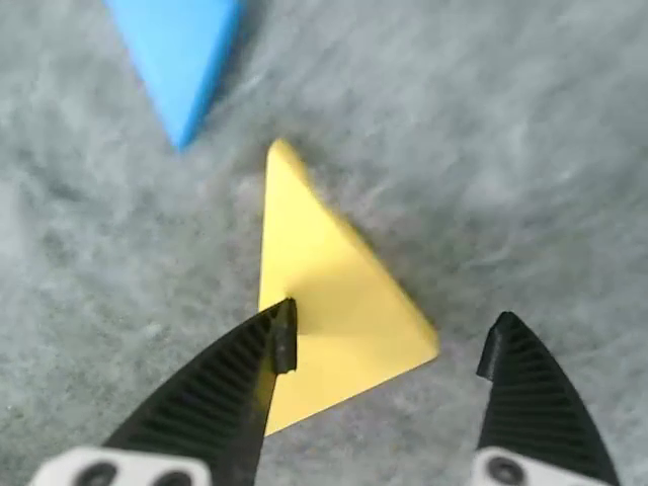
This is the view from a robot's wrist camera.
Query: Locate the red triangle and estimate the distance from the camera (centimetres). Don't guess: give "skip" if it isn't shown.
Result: skip
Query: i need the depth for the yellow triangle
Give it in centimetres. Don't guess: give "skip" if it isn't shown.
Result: 12.0
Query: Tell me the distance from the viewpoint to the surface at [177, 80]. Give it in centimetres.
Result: 9.6
